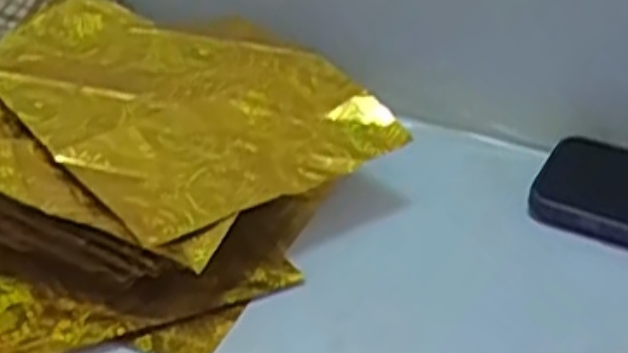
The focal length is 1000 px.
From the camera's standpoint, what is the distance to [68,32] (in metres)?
0.49

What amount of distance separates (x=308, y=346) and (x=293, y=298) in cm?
3.3

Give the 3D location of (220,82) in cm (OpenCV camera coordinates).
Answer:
(-4.4, -4.4, 47.1)

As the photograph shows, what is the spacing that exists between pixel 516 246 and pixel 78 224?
0.19 m

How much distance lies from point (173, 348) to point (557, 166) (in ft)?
0.72

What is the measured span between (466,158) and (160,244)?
20.4 centimetres

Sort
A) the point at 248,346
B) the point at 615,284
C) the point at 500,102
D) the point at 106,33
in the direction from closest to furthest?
the point at 248,346, the point at 615,284, the point at 106,33, the point at 500,102

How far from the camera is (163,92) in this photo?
46.3cm

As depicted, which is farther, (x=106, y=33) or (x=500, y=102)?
(x=500, y=102)

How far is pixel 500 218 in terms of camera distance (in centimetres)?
46.8

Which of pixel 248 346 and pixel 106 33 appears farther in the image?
pixel 106 33

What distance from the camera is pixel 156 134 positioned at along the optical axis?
1.440 feet

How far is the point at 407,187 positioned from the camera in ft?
1.64

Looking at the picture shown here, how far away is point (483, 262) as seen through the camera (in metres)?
0.44

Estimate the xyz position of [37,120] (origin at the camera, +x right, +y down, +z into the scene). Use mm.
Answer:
(-120, -24, 429)

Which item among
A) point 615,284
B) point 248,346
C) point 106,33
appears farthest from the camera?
point 106,33

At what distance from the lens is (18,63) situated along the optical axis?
464 mm

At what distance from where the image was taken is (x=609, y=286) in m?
0.43

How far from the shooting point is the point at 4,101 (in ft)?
1.45

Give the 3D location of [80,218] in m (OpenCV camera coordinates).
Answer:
(-0.092, 0.017, 0.390)

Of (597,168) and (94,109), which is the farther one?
(597,168)

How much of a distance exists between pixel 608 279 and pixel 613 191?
0.229 ft

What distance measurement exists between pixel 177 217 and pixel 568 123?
0.30 meters
